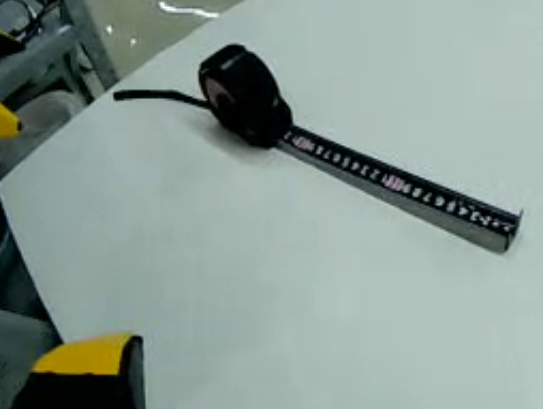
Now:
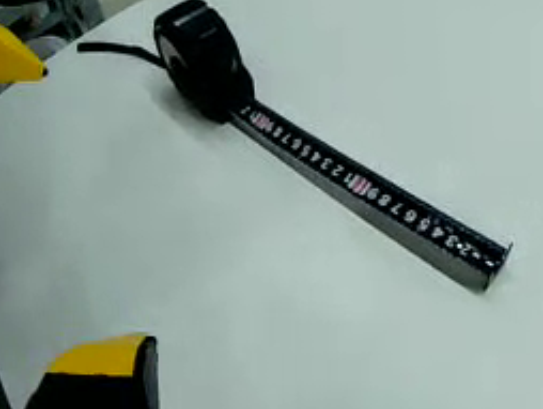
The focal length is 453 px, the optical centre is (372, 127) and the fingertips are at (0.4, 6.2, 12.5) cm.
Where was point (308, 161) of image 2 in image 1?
[349, 170]
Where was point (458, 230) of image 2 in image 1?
[479, 207]
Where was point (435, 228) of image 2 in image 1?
[460, 208]
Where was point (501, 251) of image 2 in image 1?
[514, 218]
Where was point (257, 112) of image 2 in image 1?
[298, 136]
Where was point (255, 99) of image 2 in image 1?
[294, 125]
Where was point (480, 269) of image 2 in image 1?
[500, 234]
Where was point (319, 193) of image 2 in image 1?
[361, 194]
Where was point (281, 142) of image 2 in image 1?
[323, 157]
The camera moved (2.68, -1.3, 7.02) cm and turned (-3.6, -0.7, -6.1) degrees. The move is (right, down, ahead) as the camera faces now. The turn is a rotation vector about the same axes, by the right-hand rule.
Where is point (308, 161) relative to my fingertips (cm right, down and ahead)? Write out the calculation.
Same point in image 1: (349, 170)
Lens distortion: small
Corrected for the turn = (349, 170) rotated by (3.6, 0.7, 6.1) degrees = (352, 139)
Shift in x = 352 − 308 = 44 px
Pixels from centre = 352 − 372 = -20 px
Depth = (focal length × move right − pixels from centre × move ahead) ÷ shift = (453 × 2.68 − (-20) × 7.02) ÷ 44 = (1214.04 − (-140.4)) ÷ 44 = 1354.44 ÷ 44 = 30.8 cm
Right of the camera = (x − centre x) × depth ÷ focal length = (308 − 372) × 30.8 ÷ 453 = -4.4 cm
Down from the camera = (y − centre y) × depth ÷ focal length = (161 − 127) × 30.8 ÷ 453 = 2.3 cm
From the fingertips = (right, down, depth) − fingertips = (-4.4, 2.3, 30.8) − (0.4, 6.2, 12.5) = (-4.8, -3.9, 18.3) cm
Between the fingers? no
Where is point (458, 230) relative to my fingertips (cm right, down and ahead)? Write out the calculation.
Same point in image 1: (479, 207)
Lens distortion: small
Corrected for the turn = (479, 207) rotated by (3.6, 0.7, 6.1) degrees = (476, 189)
Shift in y = 189 − 230 = -41 px
Pixels from centre = 189 − 127 = 62 px
Depth = (focal length × move down − pixels from centre × move ahead) ÷ shift = (453 × (-1.3) − 62 × 7.02) ÷ (-41) = (-588.9 − 435.24) ÷ (-41) = -1024.14 ÷ (-41) = 25.0 cm
Right of the camera ≈ 4.9 cm
Down from the camera ≈ 5.8 cm
From the fingertips = (right, down, depth) − fingertips = (4.9, 5.8, 25.0) − (0.4, 6.2, 12.5) = (4.5, -0.4, 12.5) cm
Between the fingers? no
